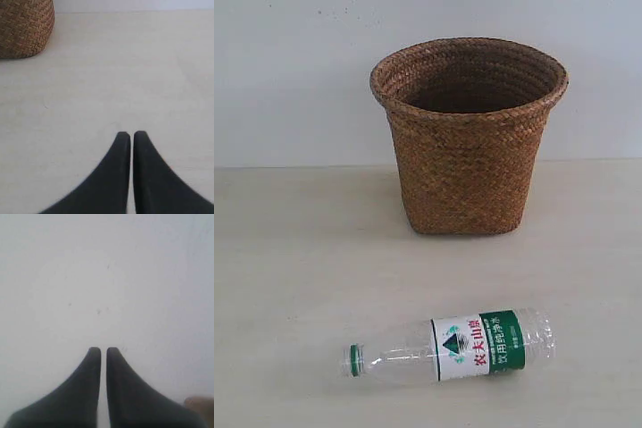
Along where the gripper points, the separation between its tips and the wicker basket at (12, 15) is 315 millimeters.
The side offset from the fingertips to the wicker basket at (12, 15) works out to 192 millimeters left.
